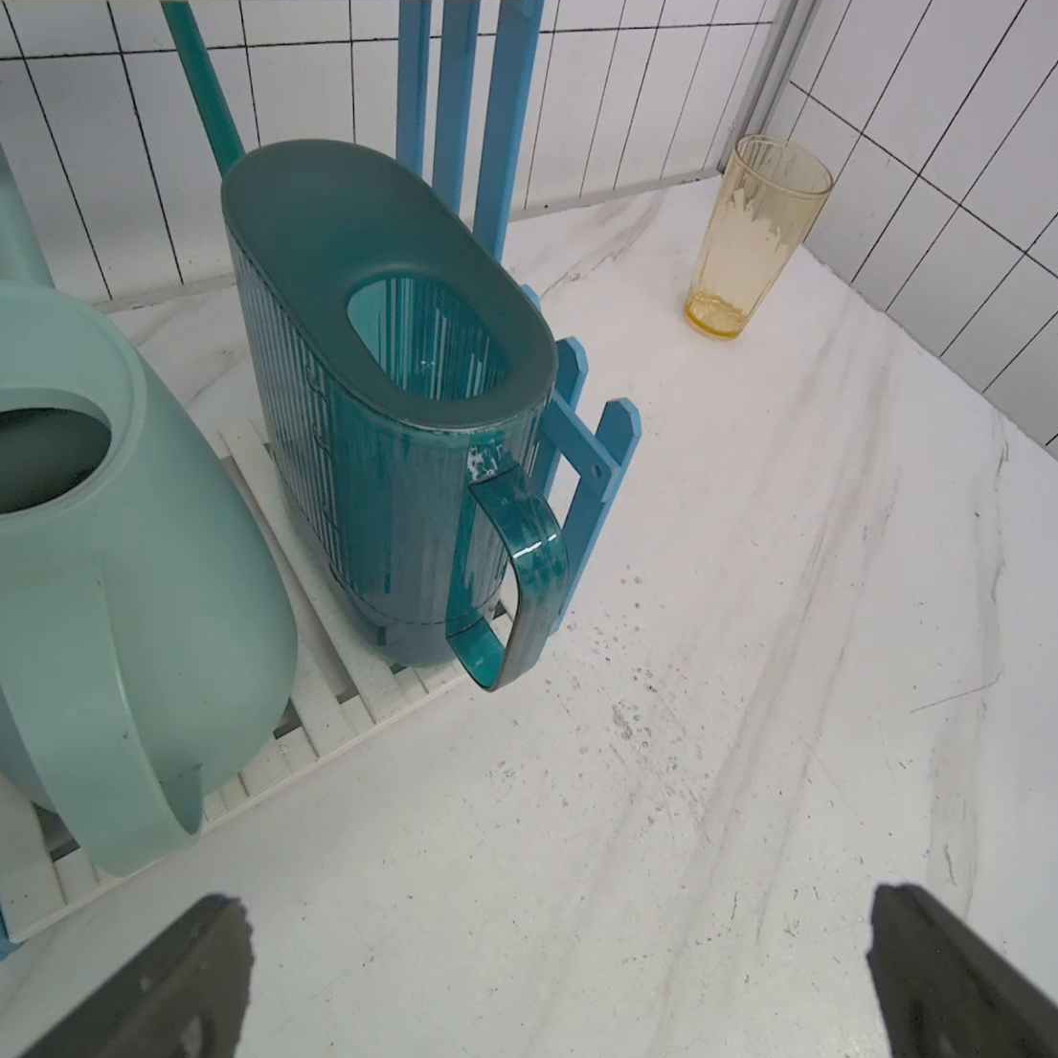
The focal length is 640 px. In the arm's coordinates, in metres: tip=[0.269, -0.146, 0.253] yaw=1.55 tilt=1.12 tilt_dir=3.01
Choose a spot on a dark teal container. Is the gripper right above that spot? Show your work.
Dark teal container: pixel (400, 342)
Going straight down, the gripper lands at: (410, 1005)
Offset right in the picture ≈ -0.036 m
Offset up in the picture ≈ 0.197 m
Picture right, in the arm's axes = (cos(yaw), sin(yaw)) = (cos(1.55), sin(1.55)) = (0.021, 1.000)
Picture up, in the arm's axes = (-sin(yaw), cos(yaw)) = (-1.000, 0.021)
Move = offset right · picture right + offset up · picture up = -0.036 · (0.021, 1.000) + 0.197 · (-1.000, 0.021) = (-0.198, -0.032) m
Goal = tip + move = (0.269, -0.146) + (-0.198, -0.032) = (0.071, -0.178) m
Length of the move = √((-0.198)² + (-0.032)²) = 0.201 m
Lined up (within 0.02 m)? 0.201 ≥ 0.02, so no
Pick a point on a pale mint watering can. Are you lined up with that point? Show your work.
Pale mint watering can: pixel (61, 553)
Going straight down, the gripper lands at: (410, 1005)
Offset right in the picture ≈ -0.118 m
Offset up in the picture ≈ 0.090 m
Picture right, in the arm's axes = (cos(yaw), sin(yaw)) = (cos(1.55), sin(1.55)) = (0.021, 1.000)
Picture up, in the arm's axes = (-sin(yaw), cos(yaw)) = (-1.000, 0.021)
Move = offset right · picture right + offset up · picture up = -0.118 · (0.021, 1.000) + 0.090 · (-1.000, 0.021) = (-0.092, -0.116) m
Goal = tip + move = (0.269, -0.146) + (-0.092, -0.116) = (0.177, -0.262) m
Length of the move = √((-0.092)² + (-0.116)²) = 0.148 m
Lined up (within 0.02 m)? 0.148 ≥ 0.02, so no
